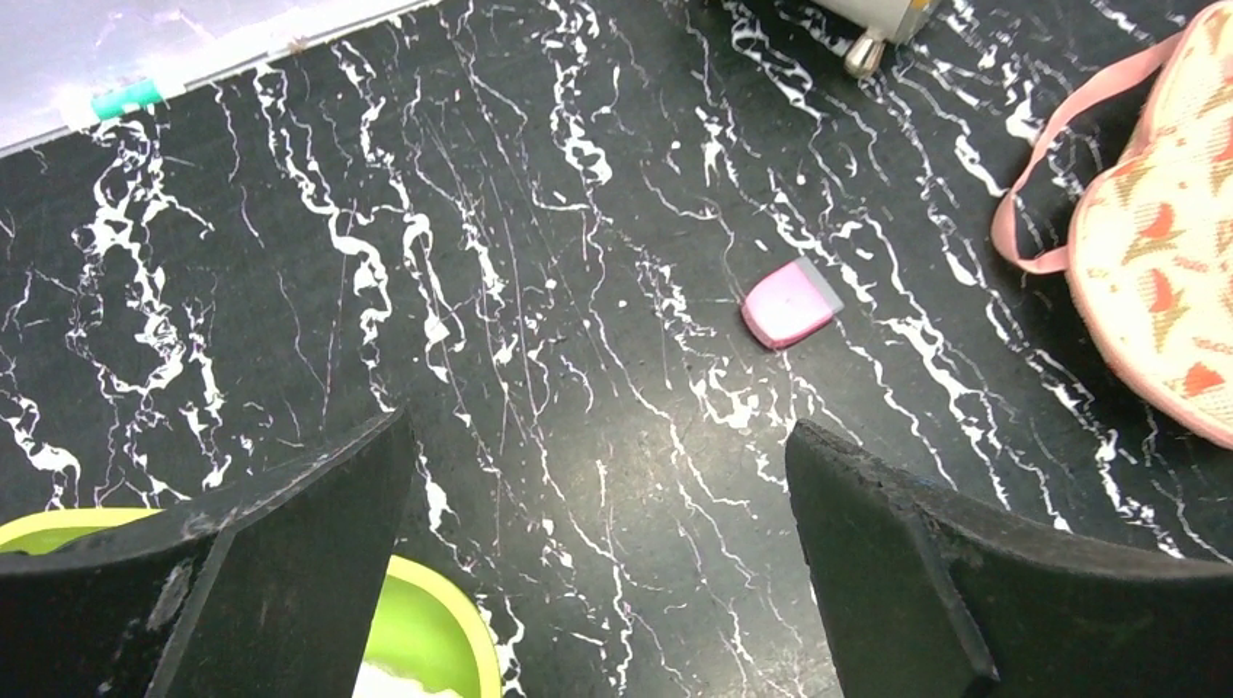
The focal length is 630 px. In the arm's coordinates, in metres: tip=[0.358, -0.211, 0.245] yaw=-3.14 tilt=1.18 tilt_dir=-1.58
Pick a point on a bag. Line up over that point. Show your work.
Bag: pixel (1145, 261)
Spot straight below the gripper: (596, 507)
Gap right in the picture ≈ 0.322 m
Gap up in the picture ≈ 0.137 m
Picture right, in the arm's axes = (cos(yaw), sin(yaw)) = (cos(-3.14), sin(-3.14)) = (-1.000, -0.002)
Picture up, in the arm's axes = (-sin(yaw), cos(yaw)) = (0.002, -1.000)
Move = gap right × picture right + gap up × picture up = 0.322 × (-1.000, -0.002) + 0.137 × (0.002, -1.000) = (-0.322, -0.138) m
Target = tip + move = (0.358, -0.211) + (-0.322, -0.138) = (0.036, -0.349) m
Length of the move = √((-0.322)² + (-0.138)²) = 0.350 m
Lined up to begin with (within 0.02 m)? 0.350 ≥ 0.02, so no
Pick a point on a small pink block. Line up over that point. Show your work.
Small pink block: pixel (794, 304)
Spot straight below the gripper: (596, 507)
Gap right in the picture ≈ 0.120 m
Gap up in the picture ≈ 0.120 m
Picture right, in the arm's axes = (cos(yaw), sin(yaw)) = (cos(-3.14), sin(-3.14)) = (-1.000, -0.002)
Picture up, in the arm's axes = (-sin(yaw), cos(yaw)) = (0.002, -1.000)
Move = gap right × picture right + gap up × picture up = 0.120 × (-1.000, -0.002) + 0.120 × (0.002, -1.000) = (-0.120, -0.120) m
Target = tip + move = (0.358, -0.211) + (-0.120, -0.120) = (0.238, -0.331) m
Length of the move = √((-0.120)² + (-0.120)²) = 0.170 m
Lined up to begin with (within 0.02 m)? 0.170 ≥ 0.02, so no
